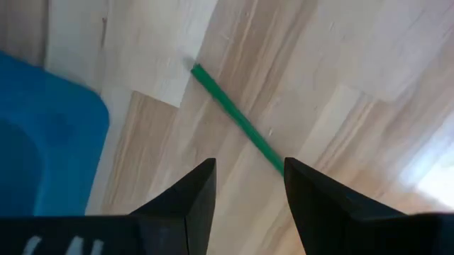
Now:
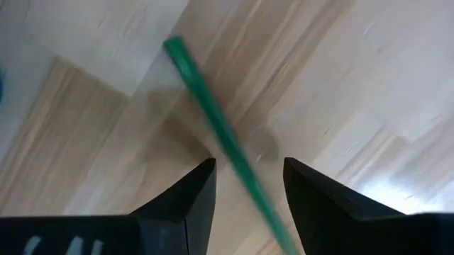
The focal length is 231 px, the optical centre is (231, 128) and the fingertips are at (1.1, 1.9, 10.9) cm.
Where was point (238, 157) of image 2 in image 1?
[254, 136]
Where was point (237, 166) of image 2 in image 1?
[255, 143]
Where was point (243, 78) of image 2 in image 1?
[247, 80]
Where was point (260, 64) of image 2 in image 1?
[257, 68]
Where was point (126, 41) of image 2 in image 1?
[171, 71]
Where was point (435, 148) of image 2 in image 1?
[416, 103]
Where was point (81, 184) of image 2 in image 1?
[158, 167]
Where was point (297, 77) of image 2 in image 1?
[286, 70]
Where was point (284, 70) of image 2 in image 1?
[275, 67]
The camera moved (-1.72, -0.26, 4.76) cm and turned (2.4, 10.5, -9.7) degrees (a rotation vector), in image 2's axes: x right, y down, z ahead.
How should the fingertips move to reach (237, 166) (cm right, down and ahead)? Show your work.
In image 1: (255, 143)
Lens distortion: small
Corrected for the turn = (255, 143) rotated by (-2.4, -10.5, 9.7) degrees = (209, 153)
Parallax in x = 209 − 237 = -28 px
Pixels from centre = 209 − 231 = -22 px
Depth = (focal length × move right − pixels from centre × move ahead) / parallax = (231 × (-1.72) − (-22) × 4.76) / (-28) = (-397.32 − (-104.72)) / (-28) = -292.6 / (-28) = 10.5 cm
Right of the camera = (x − centre x) × depth / focal length = (237 − 231) × 10.5 / 231 = 0.3 cm
Down from the camera = (y − centre y) × depth / focal length = (166 − 128) × 10.5 / 231 = 1.7 cm
Offset = (right, down, depth) − fingertips = (0.3, 1.7, 10.5) − (1.1, 1.9, 10.9) = (-0.8, -0.2, -0.4) cm
Is that point where the fingertips would close? yes
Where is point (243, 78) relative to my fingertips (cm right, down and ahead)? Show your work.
In image 1: (247, 80)
Lens distortion: small
Corrected for the turn = (247, 80) rotated by (-2.4, -10.5, 9.7) degrees = (212, 90)
Parallax in x = 212 − 243 = -31 px
Pixels from centre = 212 − 231 = -19 px
Depth = (focal length × move right − pixels from centre × move ahead) / parallax = (231 × (-1.72) − (-19) × 4.76) / (-31) = (-397.32 − (-90.44)) / (-31) = -306.88 / (-31) = 9.9 cm
Right of the camera = (x − centre x) × depth / focal length = (243 − 231) × 9.9 / 231 = 0.5 cm
Down from the camera = (y − centre y) × depth / focal length = (78 − 128) × 9.9 / 231 = -2.1 cm
Offset = (right, down, depth) − fingertips = (0.5, -2.1, 9.9) − (1.1, 1.9, 10.9) = (-0.6, -4.0, -1.0) cm
Is that point where the fingertips would close? no
